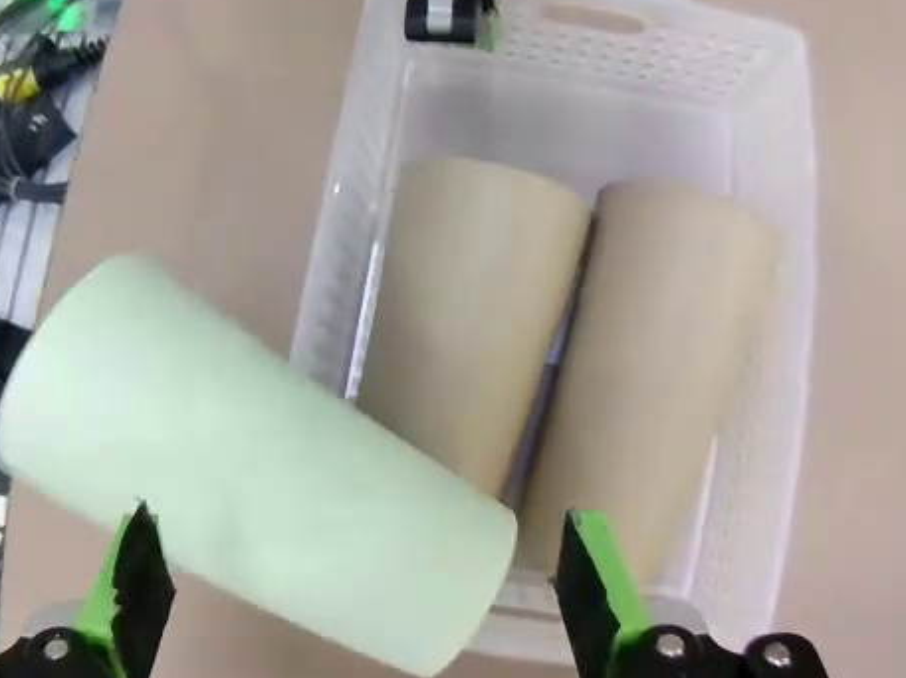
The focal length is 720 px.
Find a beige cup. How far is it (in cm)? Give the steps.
Pixel: (486, 236)
Edges: (380, 296), (547, 345)
Apparent size = sqrt((547 - 380)^2 + (345 - 296)^2) = 174 px
Real size ≈ 6.8 cm
Depth = focal length * real size / apparent size = 720 * 6.8 / 174 = 28.1 cm
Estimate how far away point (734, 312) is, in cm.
25.4
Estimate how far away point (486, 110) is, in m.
0.372
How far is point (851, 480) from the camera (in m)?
0.304
